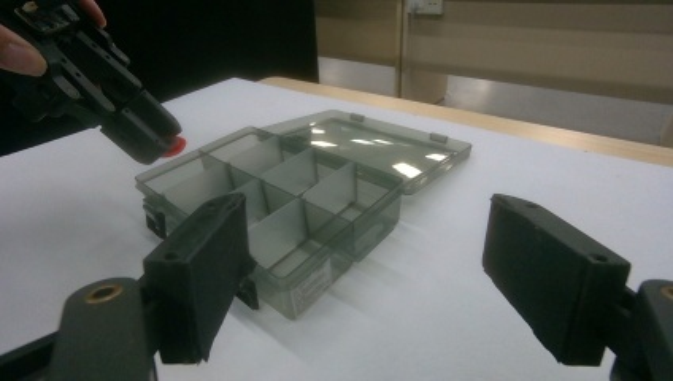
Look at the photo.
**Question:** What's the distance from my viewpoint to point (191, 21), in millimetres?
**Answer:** approx. 1034 mm

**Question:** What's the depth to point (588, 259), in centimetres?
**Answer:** approx. 6.4 cm

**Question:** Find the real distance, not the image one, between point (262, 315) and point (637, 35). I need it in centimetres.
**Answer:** approx. 163.1 cm

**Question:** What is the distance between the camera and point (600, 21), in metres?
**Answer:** approx. 1.258 m

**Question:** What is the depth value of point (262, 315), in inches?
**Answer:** approx. 8.8 in

